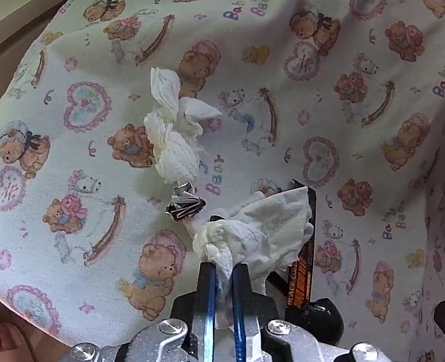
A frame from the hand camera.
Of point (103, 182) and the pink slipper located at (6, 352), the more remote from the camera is the pink slipper located at (6, 352).
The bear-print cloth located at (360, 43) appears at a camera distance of seventeen centimetres.
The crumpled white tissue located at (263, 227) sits thirteen centimetres from the camera.
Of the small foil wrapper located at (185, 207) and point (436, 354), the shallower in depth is the small foil wrapper located at (185, 207).
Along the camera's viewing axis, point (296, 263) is fifteen centimetres out.
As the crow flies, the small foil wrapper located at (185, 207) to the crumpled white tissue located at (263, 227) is four centimetres.
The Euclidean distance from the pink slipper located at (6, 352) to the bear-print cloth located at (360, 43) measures sixty-five centimetres.
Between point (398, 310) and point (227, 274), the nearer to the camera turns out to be point (227, 274).
